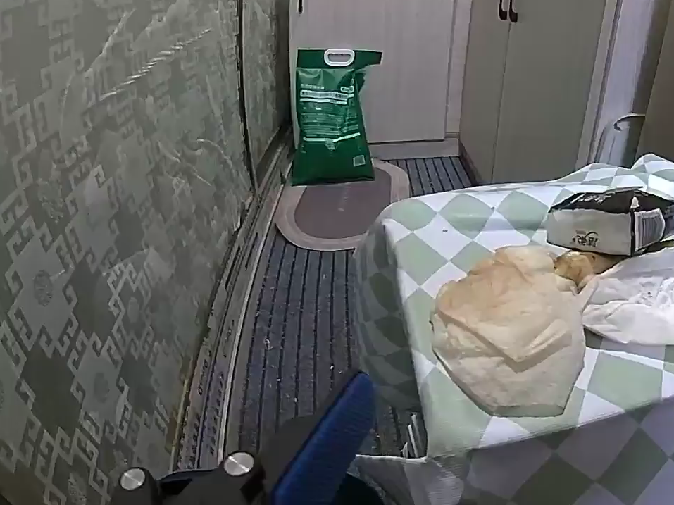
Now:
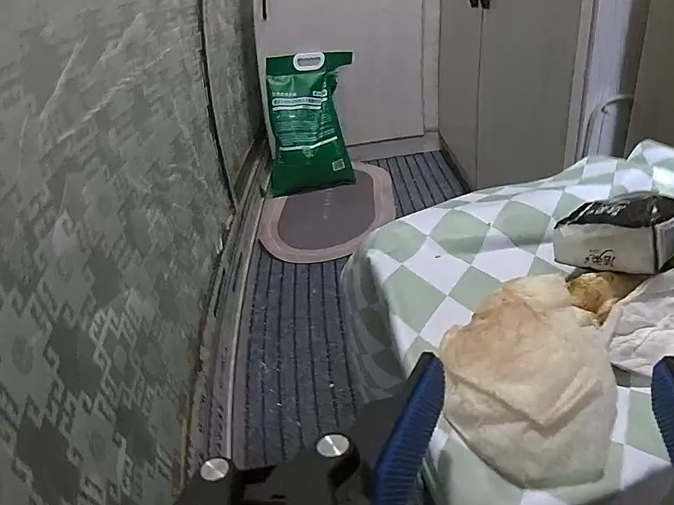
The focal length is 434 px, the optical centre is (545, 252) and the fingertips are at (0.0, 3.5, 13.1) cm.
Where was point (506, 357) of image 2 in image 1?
[491, 303]
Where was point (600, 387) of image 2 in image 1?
[569, 339]
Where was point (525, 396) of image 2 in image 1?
[503, 336]
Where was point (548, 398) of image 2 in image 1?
[522, 340]
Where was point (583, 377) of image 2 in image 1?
[555, 327]
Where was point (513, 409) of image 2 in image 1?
[491, 345]
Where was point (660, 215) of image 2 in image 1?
[640, 205]
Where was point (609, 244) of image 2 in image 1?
[593, 227]
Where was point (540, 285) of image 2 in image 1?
[528, 252]
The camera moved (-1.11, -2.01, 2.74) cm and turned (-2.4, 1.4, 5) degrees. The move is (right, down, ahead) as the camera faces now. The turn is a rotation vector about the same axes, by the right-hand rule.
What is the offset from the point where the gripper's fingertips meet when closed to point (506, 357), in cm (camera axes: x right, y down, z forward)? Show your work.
In image 1: (491, 303)
Lens distortion: small
With the camera's turn undone = (491, 303) rotated by (2.4, -1.4, -5) degrees = (484, 290)
Disparity in y = 290 - 357 = -67 px
Pixels from centre = 290 - 252 = 38 px
Depth = (focal length * move down - pixels from centre * move ahead) / disparity = (434 * (-2.01) - 38 * 2.74) / (-67) = (-872.34 - 104.12) / (-67) = -976.46 / (-67) = 14.6 cm
Right of the camera = (x - centre x) * depth / focal length = (506 - 545) * 14.6 / 434 = -1.3 cm
Down from the camera = (y - centre y) * depth / focal length = (357 - 252) * 14.6 / 434 = 3.5 cm
From the fingertips = (right, down, depth) - fingertips = (-1.3, 3.5, 14.6) - (0.0, 3.5, 13.1) = (-1.3, 0.0, 1.5) cm
Would closing now pinch that exact spot? maybe
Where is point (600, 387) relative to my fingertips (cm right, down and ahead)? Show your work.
In image 1: (569, 339)
Lens distortion: small
With the camera's turn undone = (569, 339) rotated by (2.4, -1.4, -5) degrees = (565, 318)
Disparity in y = 318 - 387 = -69 px
Pixels from centre = 318 - 252 = 66 px
Depth = (focal length * move down - pixels from centre * move ahead) / disparity = (434 * (-2.01) - 66 * 2.74) / (-69) = (-872.34 - 180.84) / (-69) = -1053.18 / (-69) = 15.3 cm
Right of the camera: about 2.0 cm
Down from the camera: about 4.9 cm
From the fingertips = (right, down, depth) - fingertips = (2.0, 4.9, 15.3) - (0.0, 3.5, 13.1) = (2.0, 1.4, 2.2) cm
Would closing now pinch that exact spot? no
